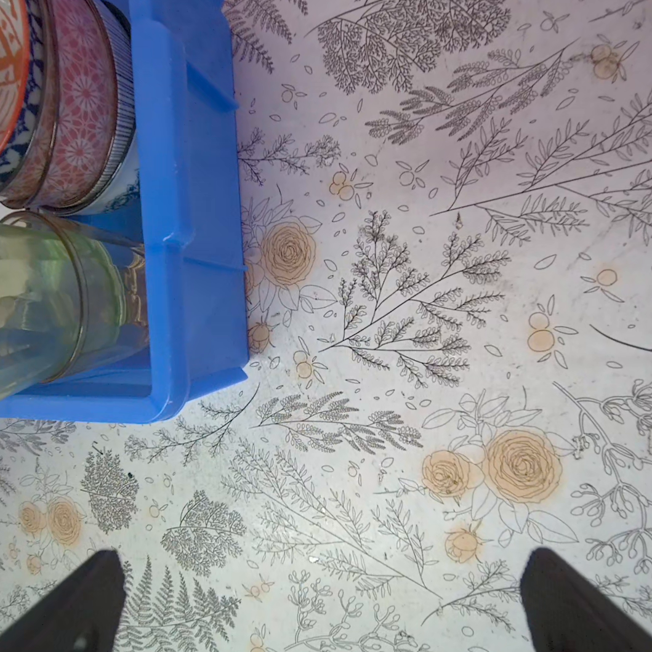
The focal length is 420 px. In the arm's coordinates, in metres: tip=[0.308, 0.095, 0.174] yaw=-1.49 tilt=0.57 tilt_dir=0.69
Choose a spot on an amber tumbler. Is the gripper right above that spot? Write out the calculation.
Amber tumbler: at (122, 280)
Spot straight below the gripper: (412, 428)
Offset right in the image ≈ -0.149 m
Offset up in the image ≈ 0.080 m
Image right, in the arm's axes = (cos(yaw), sin(yaw)) = (cos(-1.49), sin(-1.49)) = (0.081, -0.997)
Image up, in the arm's axes = (-sin(yaw), cos(yaw)) = (0.997, 0.081)
Move = offset right × image right + offset up × image up = -0.149 × (0.081, -0.997) + 0.080 × (0.997, 0.081) = (0.068, 0.155) m
Goal = tip + move = (0.308, 0.095) + (0.068, 0.155) = (0.376, 0.250) m
Length of the move = √(0.068² + 0.155²) = 0.169 m
Lined up (within 0.02 m)? 0.169 ≥ 0.02, so no
